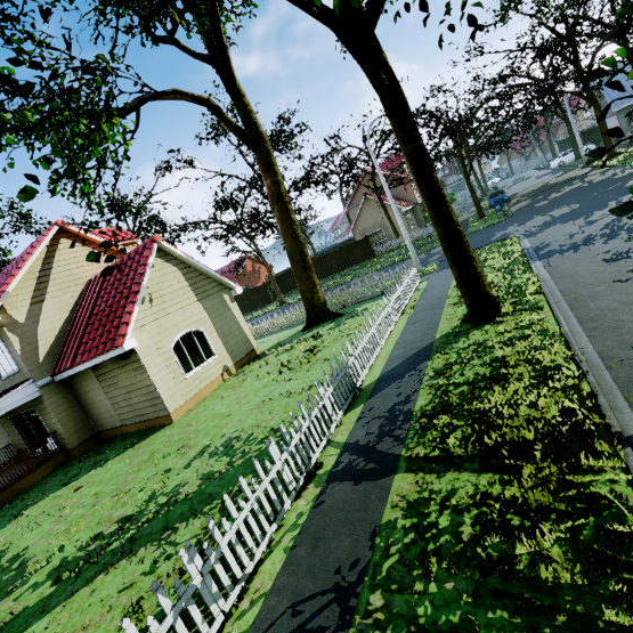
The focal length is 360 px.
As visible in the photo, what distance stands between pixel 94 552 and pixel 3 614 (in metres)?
1.55

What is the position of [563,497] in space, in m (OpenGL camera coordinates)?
(2.78, -2.04, -4.32)

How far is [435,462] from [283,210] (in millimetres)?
14457

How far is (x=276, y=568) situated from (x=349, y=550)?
1054mm

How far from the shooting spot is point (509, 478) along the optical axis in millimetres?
4752

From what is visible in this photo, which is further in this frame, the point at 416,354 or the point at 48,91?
the point at 48,91

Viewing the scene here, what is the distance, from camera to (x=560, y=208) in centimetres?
2098

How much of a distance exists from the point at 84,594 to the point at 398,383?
6.95m

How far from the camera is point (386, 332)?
12.0 metres

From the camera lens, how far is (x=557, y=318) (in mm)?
8508

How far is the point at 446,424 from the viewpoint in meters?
6.33

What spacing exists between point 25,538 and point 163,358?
6.17 m

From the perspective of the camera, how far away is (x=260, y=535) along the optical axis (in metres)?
5.26

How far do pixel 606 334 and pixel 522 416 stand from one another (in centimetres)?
286

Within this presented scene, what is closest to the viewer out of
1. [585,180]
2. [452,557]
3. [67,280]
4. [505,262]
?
[452,557]

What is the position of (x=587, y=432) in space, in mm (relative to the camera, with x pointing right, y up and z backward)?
(3553, -1524, -5028)

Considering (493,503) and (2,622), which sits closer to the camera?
(493,503)

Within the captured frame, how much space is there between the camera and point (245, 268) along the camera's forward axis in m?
53.2

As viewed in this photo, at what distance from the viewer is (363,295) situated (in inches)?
827

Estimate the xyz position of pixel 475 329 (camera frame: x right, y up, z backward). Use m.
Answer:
(4.12, -0.32, -9.81)

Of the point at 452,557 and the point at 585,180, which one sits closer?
the point at 452,557

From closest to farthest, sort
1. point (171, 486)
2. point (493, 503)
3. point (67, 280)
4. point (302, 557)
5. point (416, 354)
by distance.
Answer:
point (493, 503) < point (302, 557) < point (171, 486) < point (416, 354) < point (67, 280)

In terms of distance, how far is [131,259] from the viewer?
14487mm
